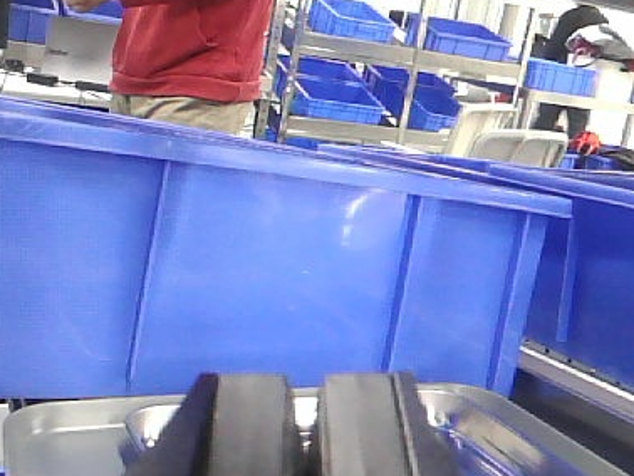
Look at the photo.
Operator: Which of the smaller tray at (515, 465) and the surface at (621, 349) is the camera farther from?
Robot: surface at (621, 349)
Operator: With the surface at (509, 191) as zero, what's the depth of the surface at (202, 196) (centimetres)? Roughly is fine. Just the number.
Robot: -15
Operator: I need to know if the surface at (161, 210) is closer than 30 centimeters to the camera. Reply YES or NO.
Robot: NO
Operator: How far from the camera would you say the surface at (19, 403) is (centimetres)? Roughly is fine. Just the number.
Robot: 51
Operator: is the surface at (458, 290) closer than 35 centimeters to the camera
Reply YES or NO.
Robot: NO
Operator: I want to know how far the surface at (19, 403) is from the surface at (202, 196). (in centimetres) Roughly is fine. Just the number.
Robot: 17
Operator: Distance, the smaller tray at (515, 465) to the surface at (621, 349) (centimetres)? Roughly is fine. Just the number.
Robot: 24
